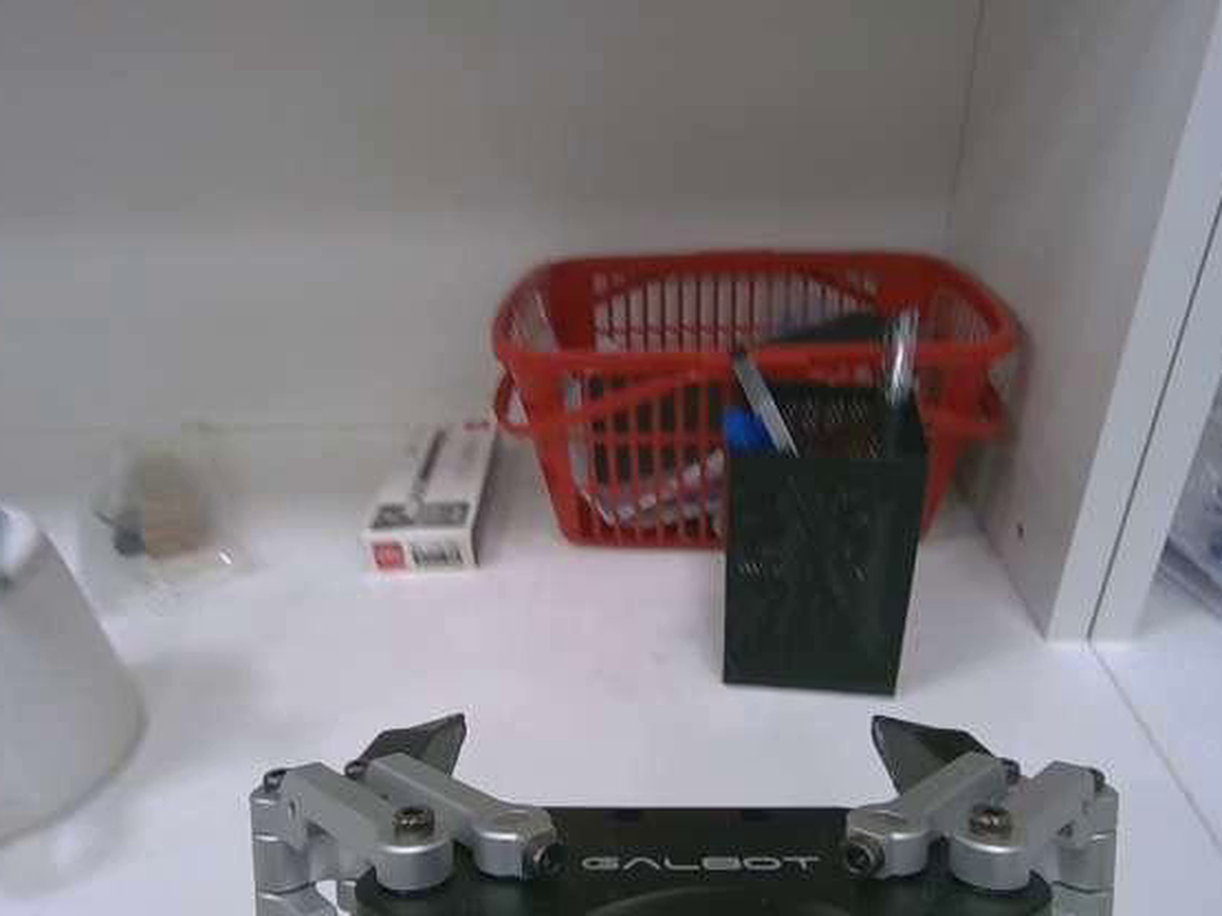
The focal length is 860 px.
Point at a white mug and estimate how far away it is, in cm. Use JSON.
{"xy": [12, 707], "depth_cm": 29.1}
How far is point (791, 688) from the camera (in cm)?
36.0
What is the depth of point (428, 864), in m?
0.119
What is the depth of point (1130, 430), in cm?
32.9
